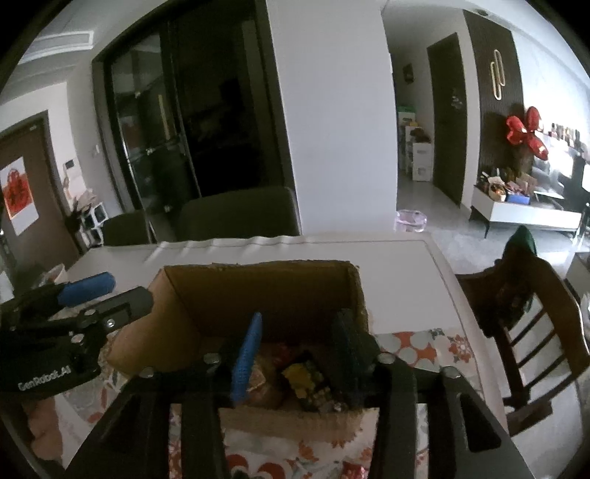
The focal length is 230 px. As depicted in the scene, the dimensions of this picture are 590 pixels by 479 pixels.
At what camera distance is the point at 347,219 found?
137.2 cm

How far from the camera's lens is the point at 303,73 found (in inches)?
35.43

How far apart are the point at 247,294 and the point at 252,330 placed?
15.6cm

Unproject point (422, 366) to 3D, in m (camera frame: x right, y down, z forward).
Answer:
(0.168, 0.153, 0.247)

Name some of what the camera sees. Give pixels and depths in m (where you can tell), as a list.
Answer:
- white dining table (401, 283): 0.384 m
- wooden slatted chair (530, 324)

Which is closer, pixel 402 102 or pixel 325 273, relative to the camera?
pixel 325 273

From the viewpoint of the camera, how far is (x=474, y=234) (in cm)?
169.2

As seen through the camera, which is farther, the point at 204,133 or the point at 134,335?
the point at 204,133

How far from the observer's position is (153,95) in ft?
3.569

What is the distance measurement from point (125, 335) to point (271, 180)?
4.603 feet

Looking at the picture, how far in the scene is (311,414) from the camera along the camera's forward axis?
106 mm

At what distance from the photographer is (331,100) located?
0.975 metres

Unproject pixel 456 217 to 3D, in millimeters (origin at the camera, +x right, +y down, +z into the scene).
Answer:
(1693, -382, 1991)

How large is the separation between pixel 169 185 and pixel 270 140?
0.880m

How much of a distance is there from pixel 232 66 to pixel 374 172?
1.132m

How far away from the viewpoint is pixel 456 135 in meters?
1.927

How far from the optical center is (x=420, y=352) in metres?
0.265
